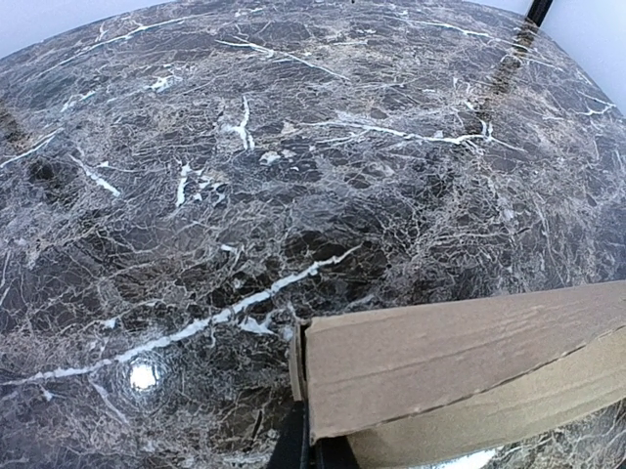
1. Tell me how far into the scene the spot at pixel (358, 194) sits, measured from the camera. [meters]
Roughly 0.244 meters.
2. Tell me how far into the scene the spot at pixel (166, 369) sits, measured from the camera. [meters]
Roughly 0.178 meters.
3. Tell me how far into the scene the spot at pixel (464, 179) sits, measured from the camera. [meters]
Roughly 0.259 meters.
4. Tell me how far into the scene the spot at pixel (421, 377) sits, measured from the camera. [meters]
Roughly 0.085 meters.
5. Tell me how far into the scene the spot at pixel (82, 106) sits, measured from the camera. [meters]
Roughly 0.285 meters.
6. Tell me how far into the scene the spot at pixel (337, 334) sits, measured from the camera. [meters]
Roughly 0.104 meters.
